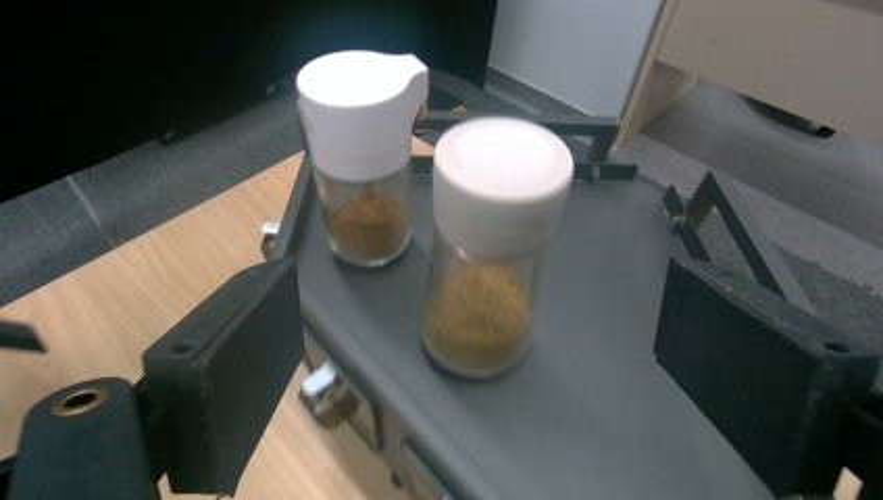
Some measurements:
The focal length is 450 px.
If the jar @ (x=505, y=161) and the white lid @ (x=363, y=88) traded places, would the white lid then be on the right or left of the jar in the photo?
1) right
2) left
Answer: 1
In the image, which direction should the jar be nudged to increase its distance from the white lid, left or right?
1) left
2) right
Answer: 2
